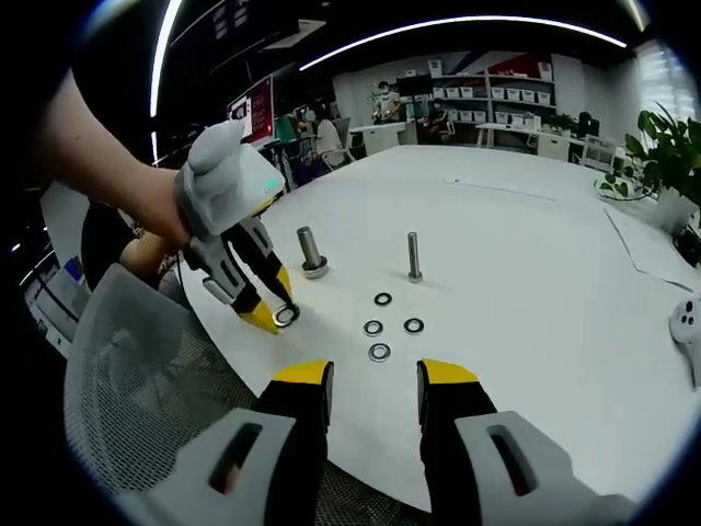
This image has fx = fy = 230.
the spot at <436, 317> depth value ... 21.9 centimetres.
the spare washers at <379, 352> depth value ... 19.9 centimetres.
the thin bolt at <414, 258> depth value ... 25.1 centimetres.
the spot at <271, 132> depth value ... 62.1 centimetres.
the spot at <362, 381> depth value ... 17.7 centimetres.
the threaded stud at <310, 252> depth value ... 29.2 centimetres.
